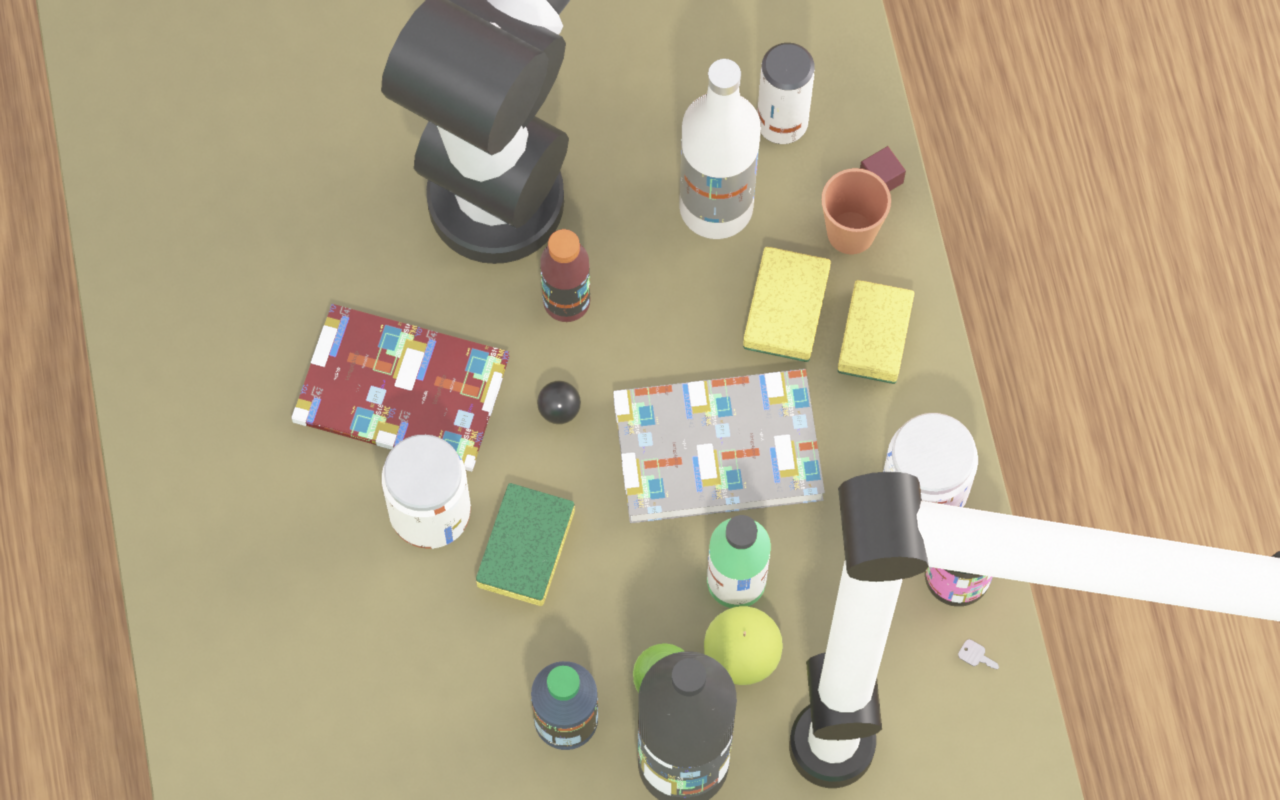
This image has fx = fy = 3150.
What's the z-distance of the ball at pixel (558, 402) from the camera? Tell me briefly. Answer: The ball at pixel (558, 402) has a depth from the camera of 3.12 m.
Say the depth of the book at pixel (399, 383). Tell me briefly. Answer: The book at pixel (399, 383) has a depth from the camera of 3.15 m.
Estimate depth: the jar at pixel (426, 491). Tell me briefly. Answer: The jar at pixel (426, 491) appears at a camera distance of 3.00 m.
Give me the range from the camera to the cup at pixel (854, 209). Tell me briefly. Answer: The cup at pixel (854, 209) sits 3.23 m from the camera.
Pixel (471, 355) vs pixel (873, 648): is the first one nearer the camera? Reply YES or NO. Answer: NO.
